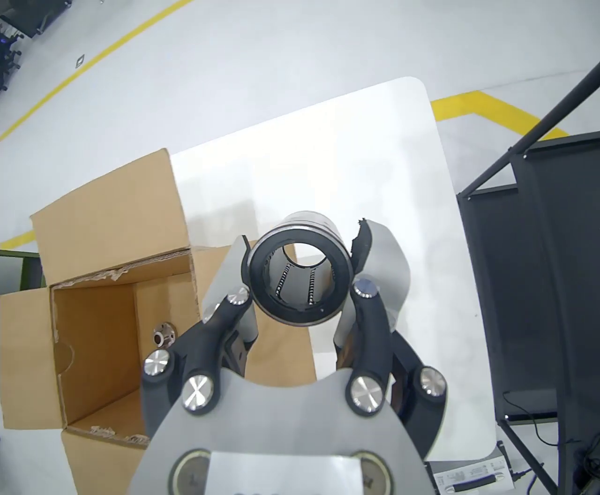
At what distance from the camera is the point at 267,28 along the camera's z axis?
122.2cm

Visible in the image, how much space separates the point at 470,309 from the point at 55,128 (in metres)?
3.012

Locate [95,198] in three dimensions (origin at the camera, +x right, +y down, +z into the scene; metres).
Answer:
(-0.257, -0.055, 0.285)

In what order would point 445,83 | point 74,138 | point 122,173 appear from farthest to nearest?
point 74,138
point 445,83
point 122,173

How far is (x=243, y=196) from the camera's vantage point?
42.9 centimetres

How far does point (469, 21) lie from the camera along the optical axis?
89.2 cm

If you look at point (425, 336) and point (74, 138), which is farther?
point (74, 138)

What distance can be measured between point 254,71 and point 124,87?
1.082 m

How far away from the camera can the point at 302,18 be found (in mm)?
1161

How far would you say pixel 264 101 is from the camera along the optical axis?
1.164 m

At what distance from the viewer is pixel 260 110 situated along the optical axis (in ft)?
3.812

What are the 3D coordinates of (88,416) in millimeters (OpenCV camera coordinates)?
(-337, 295, 339)

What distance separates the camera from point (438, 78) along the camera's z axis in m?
0.921

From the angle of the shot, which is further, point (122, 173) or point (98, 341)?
point (98, 341)

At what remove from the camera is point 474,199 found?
81.4 cm

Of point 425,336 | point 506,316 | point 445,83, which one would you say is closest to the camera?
point 425,336

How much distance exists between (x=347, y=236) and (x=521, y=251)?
33.07 inches

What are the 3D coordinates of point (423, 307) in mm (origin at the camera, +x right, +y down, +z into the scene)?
(194, 100, 320)

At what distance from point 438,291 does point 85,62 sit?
301.9 cm

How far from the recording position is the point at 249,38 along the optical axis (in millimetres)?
1254

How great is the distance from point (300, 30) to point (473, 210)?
4.168 feet

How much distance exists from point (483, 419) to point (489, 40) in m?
1.422

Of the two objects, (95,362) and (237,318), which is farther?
(95,362)
